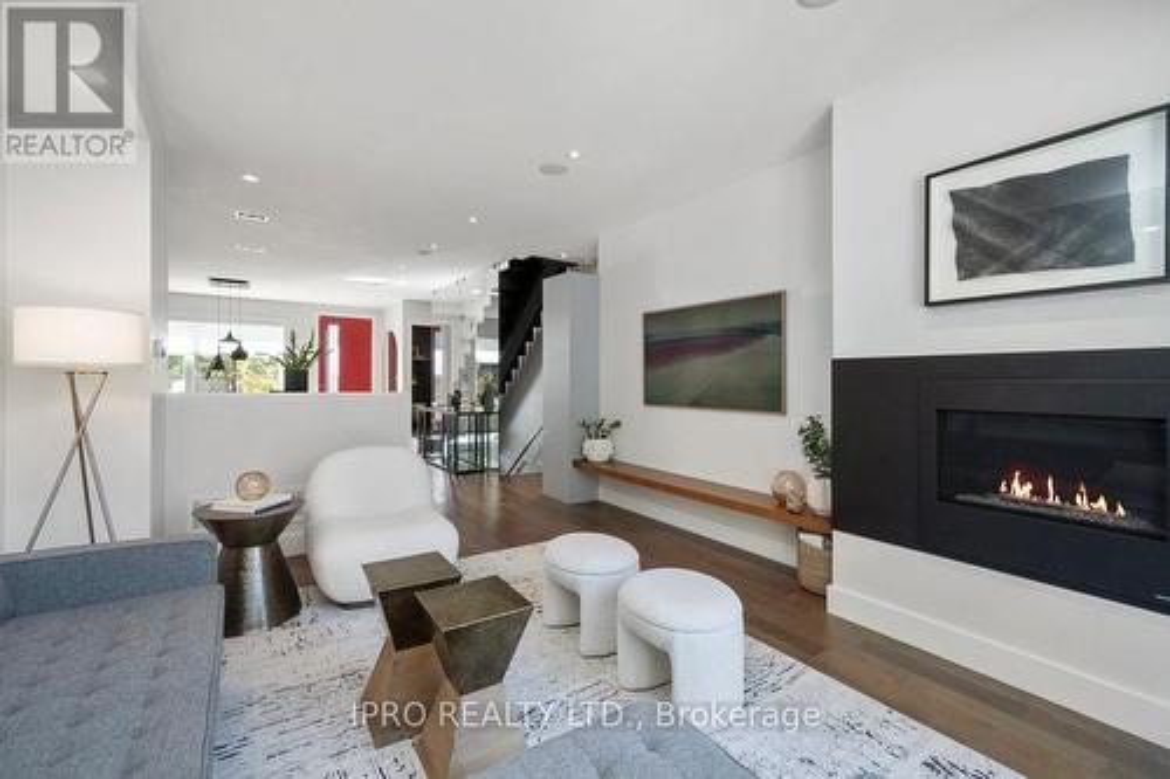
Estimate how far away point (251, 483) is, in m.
2.973
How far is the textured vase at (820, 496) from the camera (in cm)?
324.4
